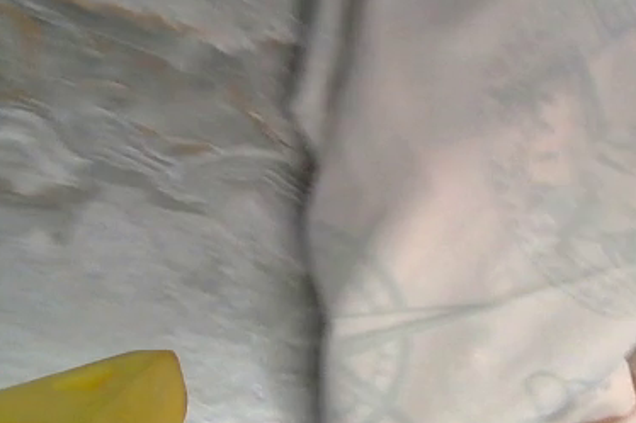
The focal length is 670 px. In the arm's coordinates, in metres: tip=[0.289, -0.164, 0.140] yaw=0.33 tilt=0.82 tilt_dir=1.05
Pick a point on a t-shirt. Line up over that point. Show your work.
T-shirt: pixel (548, 150)
Where the gripper would land: (155, 276)
Gap right in the picture ≈ 0.096 m
Gap up in the picture ≈ 0.036 m
Picture right, in the arm's axes = (cos(yaw), sin(yaw)) = (cos(0.33), sin(0.33)) = (0.946, 0.324)
Picture up, in the arm's axes = (-sin(yaw), cos(yaw)) = (-0.324, 0.946)
Move = gap right × picture right + gap up × picture up = 0.096 × (0.946, 0.324) + 0.036 × (-0.324, 0.946) = (0.079, 0.065) m
Target = tip + move = (0.289, -0.164) + (0.079, 0.065) = (0.368, -0.099) m
Distance to move = √(0.079² + 0.065²) = 0.102 m
Lined up before the move (within 0.02 m)? 0.102 ≥ 0.02, so no
